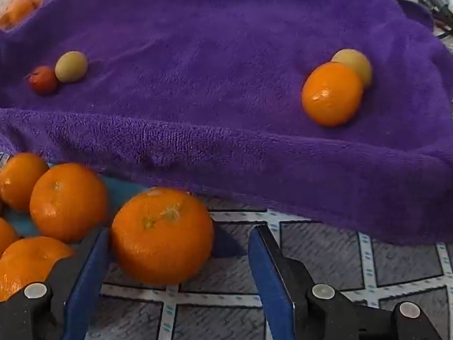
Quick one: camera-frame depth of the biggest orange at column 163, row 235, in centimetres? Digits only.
10.8

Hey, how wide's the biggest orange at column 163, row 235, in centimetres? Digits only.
4.0

